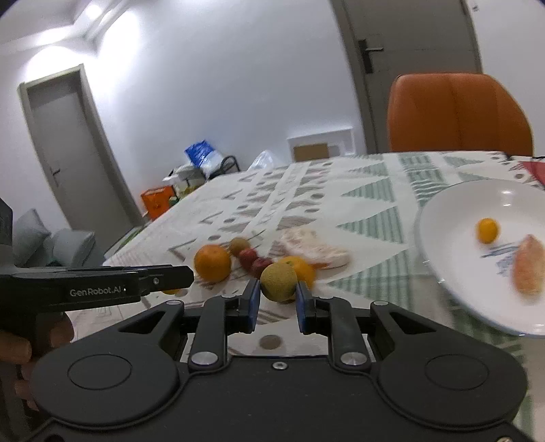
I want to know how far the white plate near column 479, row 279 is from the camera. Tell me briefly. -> From the lens, the white plate near column 479, row 279 is about 0.158 m away.
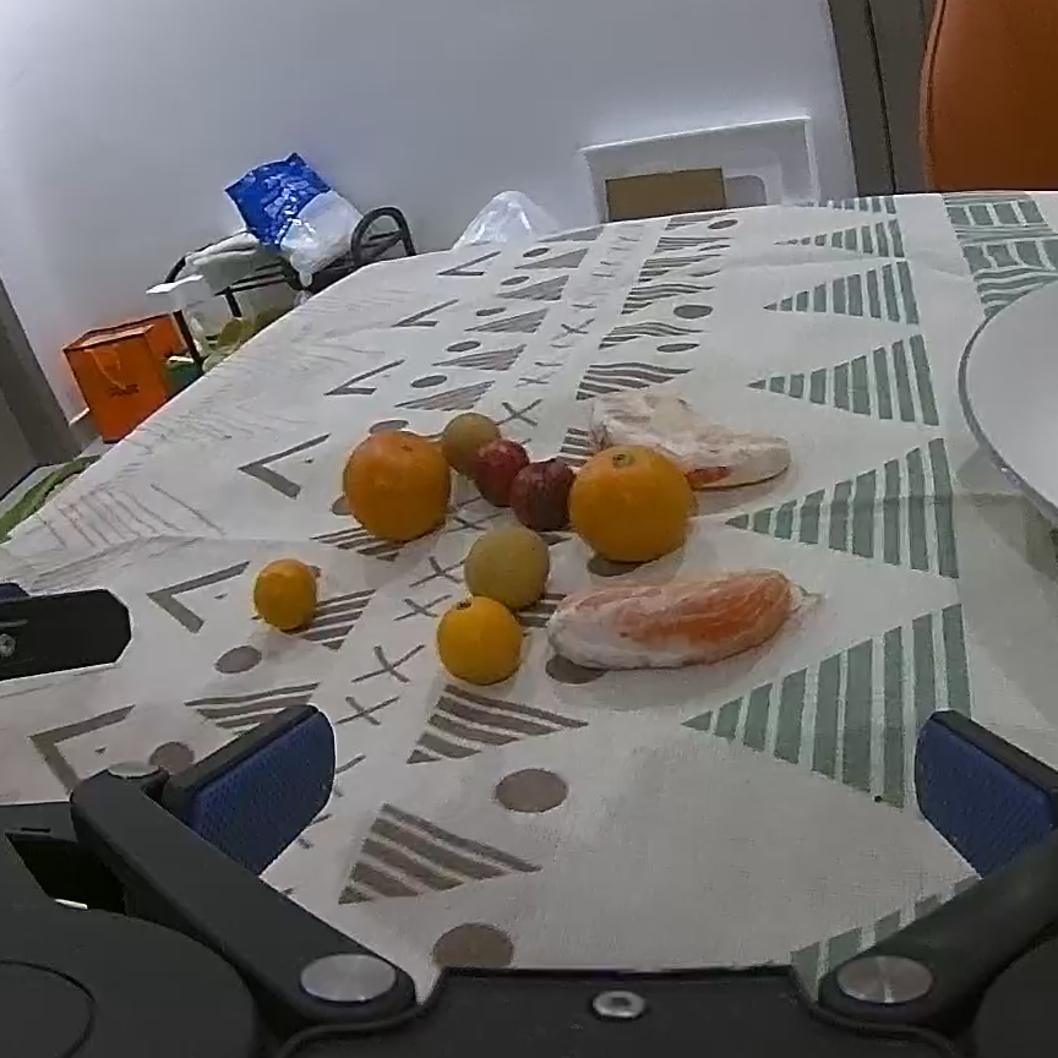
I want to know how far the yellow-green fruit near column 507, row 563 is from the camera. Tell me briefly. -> From the lens, the yellow-green fruit near column 507, row 563 is about 0.278 m away.
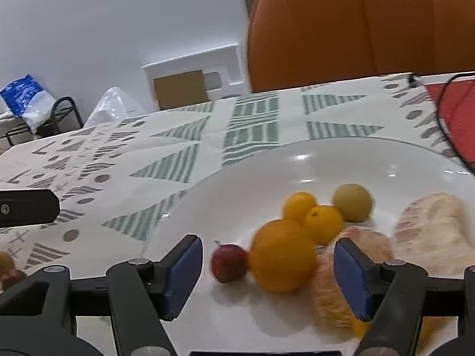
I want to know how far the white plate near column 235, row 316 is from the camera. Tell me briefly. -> From the lens, the white plate near column 235, row 316 is about 0.205 m away.
